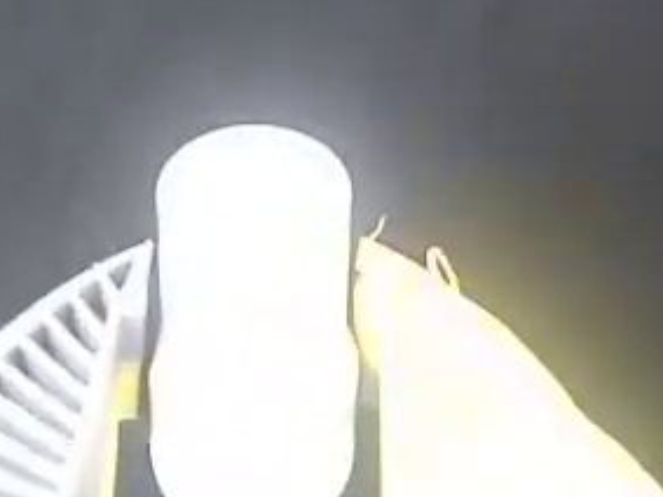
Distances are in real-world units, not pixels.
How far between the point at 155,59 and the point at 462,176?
89mm

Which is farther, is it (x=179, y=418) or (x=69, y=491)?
(x=179, y=418)

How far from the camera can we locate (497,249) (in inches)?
11.24

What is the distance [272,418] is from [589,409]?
0.180 metres

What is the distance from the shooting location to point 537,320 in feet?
0.931

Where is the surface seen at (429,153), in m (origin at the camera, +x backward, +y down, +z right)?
(-0.288, -0.026, 0.027)

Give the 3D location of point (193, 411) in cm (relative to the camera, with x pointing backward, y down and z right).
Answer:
(-11.9, 1.8, -1.5)

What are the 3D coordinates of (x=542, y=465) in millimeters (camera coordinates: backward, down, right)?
(-97, 19, 18)

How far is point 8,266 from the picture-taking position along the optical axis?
0.280 metres

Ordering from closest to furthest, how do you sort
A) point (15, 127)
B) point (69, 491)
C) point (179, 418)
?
point (69, 491)
point (179, 418)
point (15, 127)

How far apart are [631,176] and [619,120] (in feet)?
0.052

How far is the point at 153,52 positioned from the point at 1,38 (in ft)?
0.137

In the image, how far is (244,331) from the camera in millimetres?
116

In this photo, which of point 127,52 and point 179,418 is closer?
point 179,418

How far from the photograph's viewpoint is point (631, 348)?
11.22 inches

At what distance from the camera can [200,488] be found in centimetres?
12.2

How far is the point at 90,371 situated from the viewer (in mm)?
108

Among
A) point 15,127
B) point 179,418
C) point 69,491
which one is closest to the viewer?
point 69,491

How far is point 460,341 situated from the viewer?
0.379ft

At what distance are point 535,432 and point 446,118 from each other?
0.641 ft

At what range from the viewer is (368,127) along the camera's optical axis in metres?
0.288

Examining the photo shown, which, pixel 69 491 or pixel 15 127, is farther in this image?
pixel 15 127
